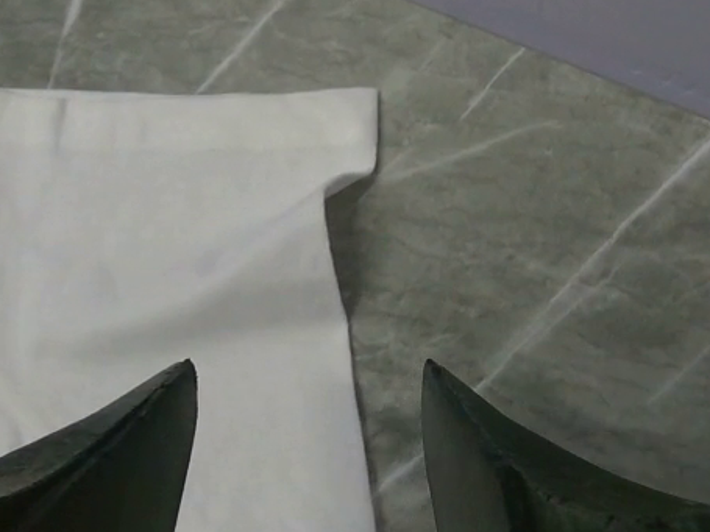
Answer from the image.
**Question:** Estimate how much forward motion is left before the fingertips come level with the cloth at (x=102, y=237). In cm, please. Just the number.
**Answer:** 8.5

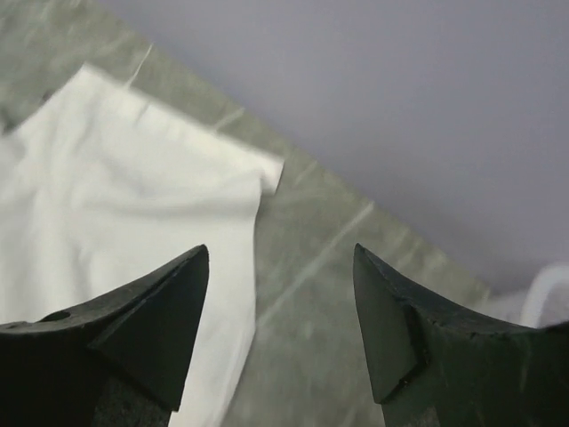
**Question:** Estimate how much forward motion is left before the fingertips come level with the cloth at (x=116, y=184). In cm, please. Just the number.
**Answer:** 10.4

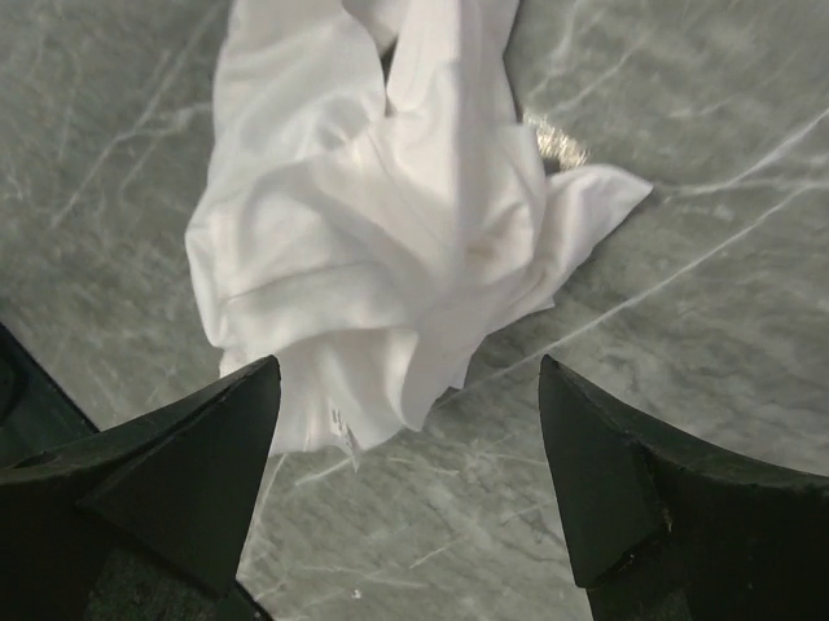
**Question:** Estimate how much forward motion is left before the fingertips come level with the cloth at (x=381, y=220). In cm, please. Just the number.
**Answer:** 7.9

